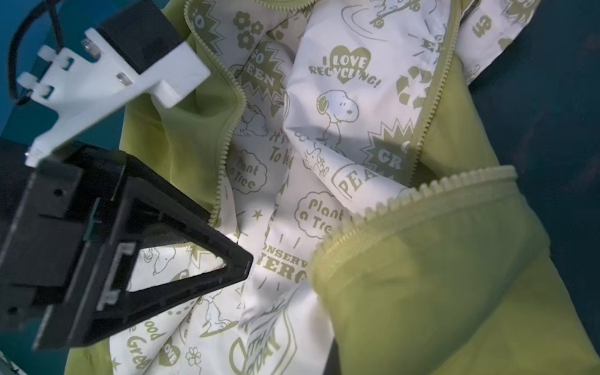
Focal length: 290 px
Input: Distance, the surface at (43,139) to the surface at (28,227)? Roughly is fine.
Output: 4cm
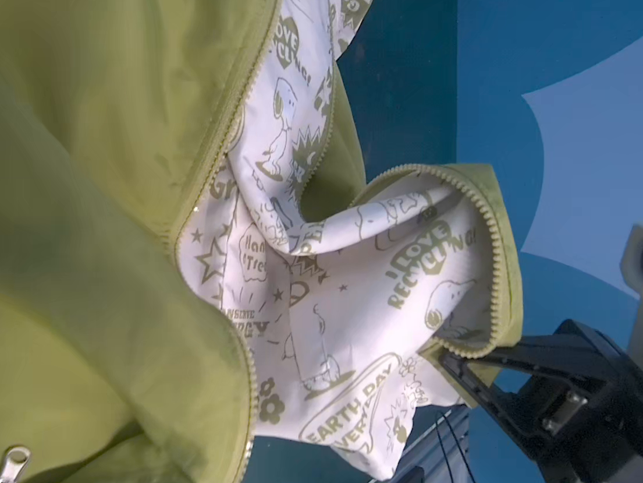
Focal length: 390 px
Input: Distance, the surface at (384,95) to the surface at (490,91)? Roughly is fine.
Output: 26cm
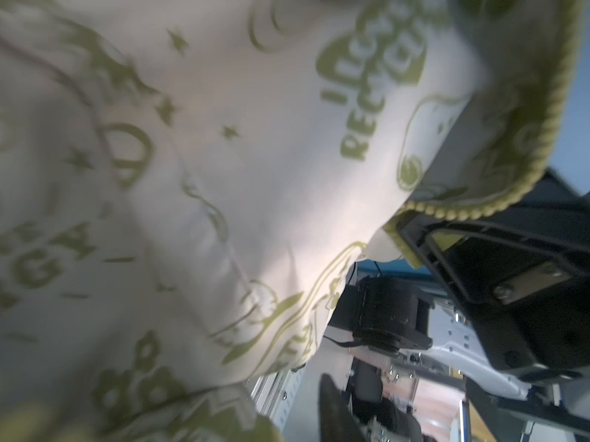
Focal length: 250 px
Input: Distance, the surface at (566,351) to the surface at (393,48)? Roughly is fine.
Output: 15cm
